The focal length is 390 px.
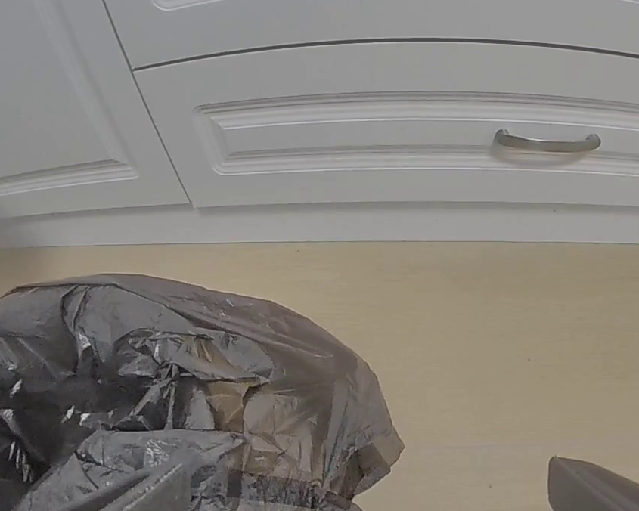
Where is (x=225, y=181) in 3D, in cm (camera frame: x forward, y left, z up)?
(44.1, 10.7, 8.3)

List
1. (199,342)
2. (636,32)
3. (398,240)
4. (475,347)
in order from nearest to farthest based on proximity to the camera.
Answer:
(199,342) < (636,32) < (475,347) < (398,240)

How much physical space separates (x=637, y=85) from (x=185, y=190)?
495 mm

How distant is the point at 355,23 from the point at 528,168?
0.23m

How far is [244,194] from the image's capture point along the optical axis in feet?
1.49

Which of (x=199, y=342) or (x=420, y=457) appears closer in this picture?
(x=199, y=342)

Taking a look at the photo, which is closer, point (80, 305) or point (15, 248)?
point (80, 305)

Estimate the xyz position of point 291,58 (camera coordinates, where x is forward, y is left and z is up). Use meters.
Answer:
(0.322, 0.026, 0.170)

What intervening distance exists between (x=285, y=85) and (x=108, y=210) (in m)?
0.32

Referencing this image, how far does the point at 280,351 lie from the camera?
161 mm

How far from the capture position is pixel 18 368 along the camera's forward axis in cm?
18.8

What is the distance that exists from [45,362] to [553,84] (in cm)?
42.8

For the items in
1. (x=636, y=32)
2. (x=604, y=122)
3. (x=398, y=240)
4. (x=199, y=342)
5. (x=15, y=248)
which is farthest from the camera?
(x=15, y=248)

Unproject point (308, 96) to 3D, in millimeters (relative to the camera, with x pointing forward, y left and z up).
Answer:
(351, 12, 147)

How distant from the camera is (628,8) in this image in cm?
22.7

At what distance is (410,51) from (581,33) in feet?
0.48

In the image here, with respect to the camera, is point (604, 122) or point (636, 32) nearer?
point (636, 32)

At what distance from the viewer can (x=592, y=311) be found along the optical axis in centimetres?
38.9

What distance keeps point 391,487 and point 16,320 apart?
317 millimetres

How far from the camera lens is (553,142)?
1.072 feet

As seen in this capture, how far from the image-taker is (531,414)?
33.3 cm

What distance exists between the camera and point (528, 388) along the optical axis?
0.35m

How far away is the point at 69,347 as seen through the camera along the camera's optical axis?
0.616 ft
